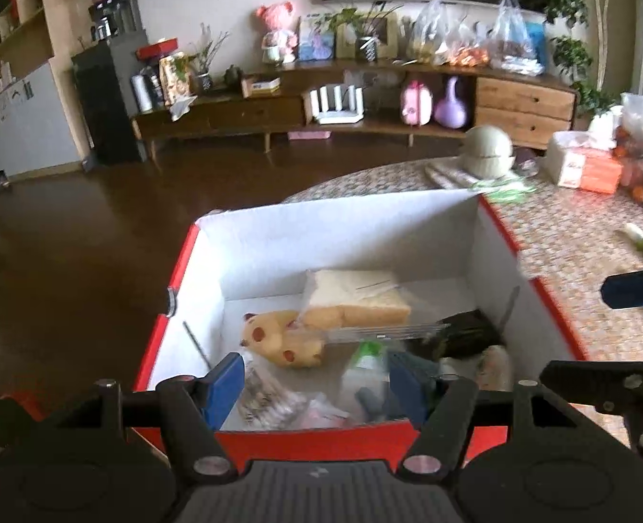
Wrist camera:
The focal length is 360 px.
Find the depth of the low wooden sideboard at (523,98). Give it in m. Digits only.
1.365
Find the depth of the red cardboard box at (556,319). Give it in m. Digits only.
0.203
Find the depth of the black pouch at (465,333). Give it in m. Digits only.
0.289
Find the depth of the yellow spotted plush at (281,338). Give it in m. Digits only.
0.290
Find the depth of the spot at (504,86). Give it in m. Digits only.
1.358
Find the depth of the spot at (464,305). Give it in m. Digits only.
0.353
